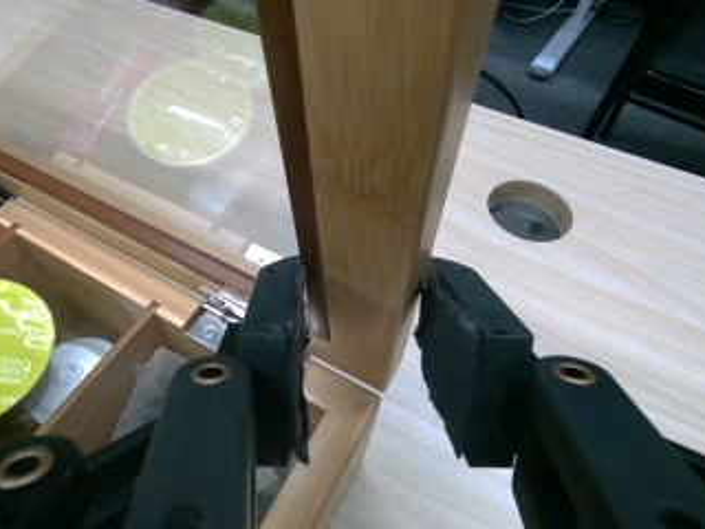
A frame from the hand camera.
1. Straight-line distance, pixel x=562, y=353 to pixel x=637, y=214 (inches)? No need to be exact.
approx. 5 inches
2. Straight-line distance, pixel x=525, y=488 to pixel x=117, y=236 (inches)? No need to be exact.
approx. 6 inches
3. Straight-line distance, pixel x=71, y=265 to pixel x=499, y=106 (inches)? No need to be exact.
approx. 56 inches
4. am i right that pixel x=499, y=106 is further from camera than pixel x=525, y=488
yes
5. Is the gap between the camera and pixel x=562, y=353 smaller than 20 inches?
yes
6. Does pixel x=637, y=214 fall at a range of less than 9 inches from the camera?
no
